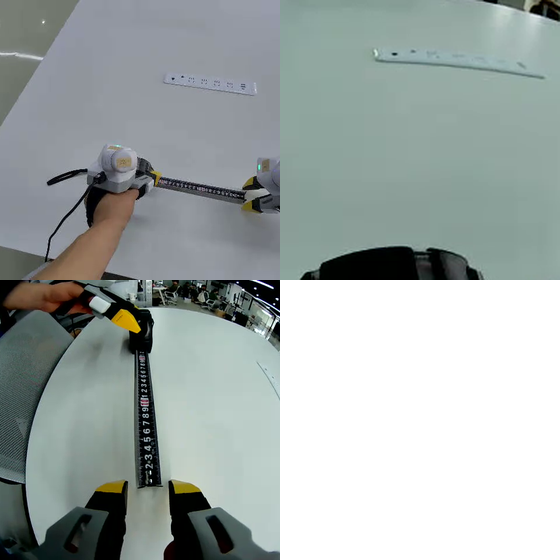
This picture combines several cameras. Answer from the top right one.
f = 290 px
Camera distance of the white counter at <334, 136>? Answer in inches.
10.2 in

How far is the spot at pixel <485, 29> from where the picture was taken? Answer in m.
0.628 m

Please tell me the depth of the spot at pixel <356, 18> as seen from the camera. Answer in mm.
540 mm

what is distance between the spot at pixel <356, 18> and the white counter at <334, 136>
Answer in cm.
37.4 cm

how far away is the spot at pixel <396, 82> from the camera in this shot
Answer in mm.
355 mm

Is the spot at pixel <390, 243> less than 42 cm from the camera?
yes

